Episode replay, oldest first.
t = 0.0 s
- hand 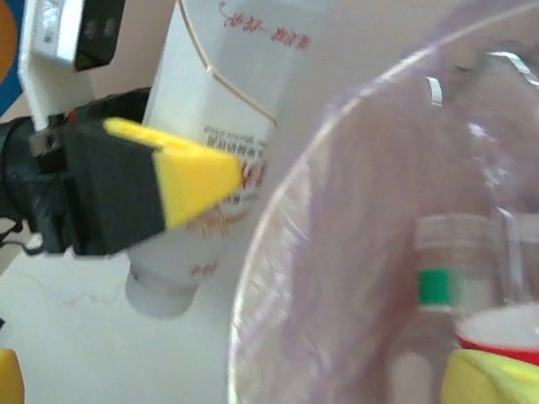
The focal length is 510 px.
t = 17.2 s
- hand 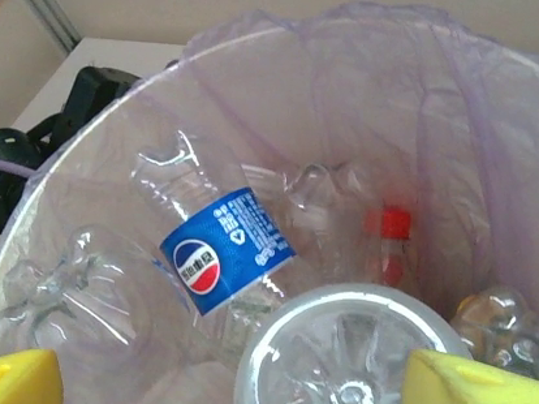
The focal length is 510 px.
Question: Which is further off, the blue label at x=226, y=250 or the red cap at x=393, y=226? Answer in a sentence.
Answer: The red cap is farther.

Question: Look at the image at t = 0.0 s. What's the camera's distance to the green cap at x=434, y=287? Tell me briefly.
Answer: 26.2 cm from the camera.

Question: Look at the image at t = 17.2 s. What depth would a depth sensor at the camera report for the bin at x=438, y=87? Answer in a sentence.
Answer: It's about 25.0 cm away.

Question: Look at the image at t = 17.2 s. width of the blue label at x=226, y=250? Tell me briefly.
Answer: Somewhere near 5.3 cm.

